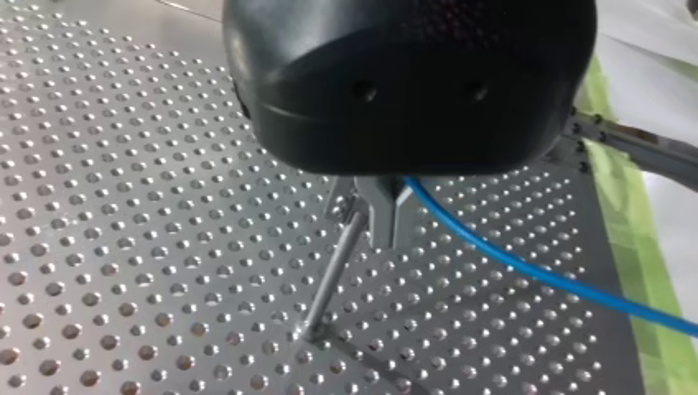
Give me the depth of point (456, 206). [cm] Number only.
39.6
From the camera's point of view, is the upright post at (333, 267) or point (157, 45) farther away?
point (157, 45)
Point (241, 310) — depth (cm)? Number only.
30.1
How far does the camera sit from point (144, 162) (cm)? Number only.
34.3
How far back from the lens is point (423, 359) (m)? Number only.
0.304
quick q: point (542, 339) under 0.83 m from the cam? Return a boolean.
true
